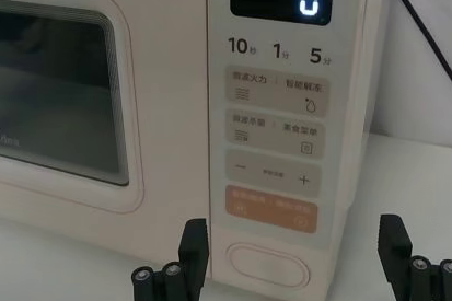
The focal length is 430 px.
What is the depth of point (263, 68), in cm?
23.3
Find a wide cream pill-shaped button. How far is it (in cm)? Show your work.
Location: (268, 265)
Edge pixels: (227, 254), (308, 275)
Size in pixels = √((308 - 227)² + (275 - 254)²) = 84 px
Physical size ≈ 5.6 cm
Depth = focal length · physical size / size in pixels = 430 · 5.6 / 84 = 28.7 cm
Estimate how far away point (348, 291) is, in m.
0.324
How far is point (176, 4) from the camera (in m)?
0.235
